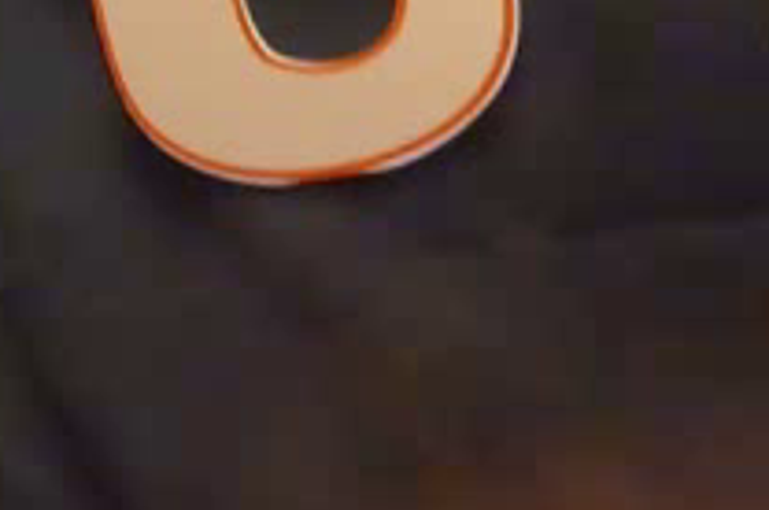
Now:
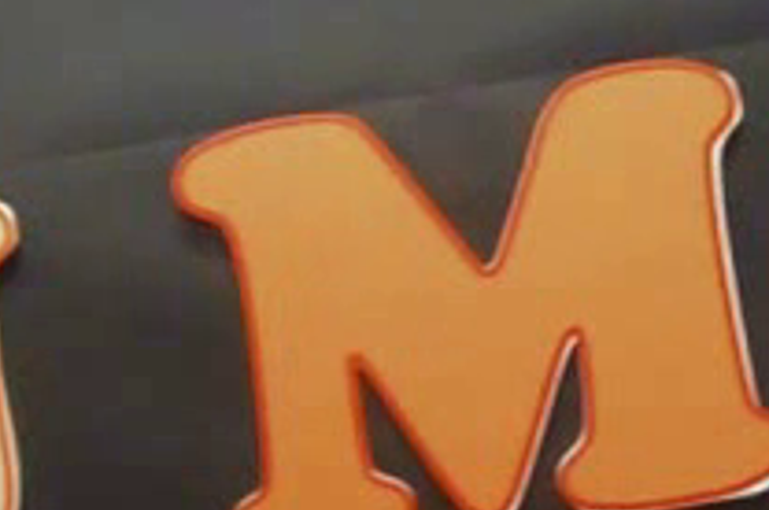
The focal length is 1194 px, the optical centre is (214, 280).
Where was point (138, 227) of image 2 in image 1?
out of view
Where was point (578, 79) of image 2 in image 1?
out of view
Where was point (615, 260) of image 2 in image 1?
out of view
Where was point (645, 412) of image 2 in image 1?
out of view
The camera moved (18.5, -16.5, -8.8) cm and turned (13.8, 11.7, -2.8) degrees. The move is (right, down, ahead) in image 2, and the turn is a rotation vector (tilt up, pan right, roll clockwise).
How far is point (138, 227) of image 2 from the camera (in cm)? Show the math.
Same point in image 1: out of view, so can't triangulate
Depth by eye ≈ 80.7 cm
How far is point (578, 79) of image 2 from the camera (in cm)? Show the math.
Same point in image 1: out of view, so can't triangulate
Depth by eye ≈ 75.7 cm
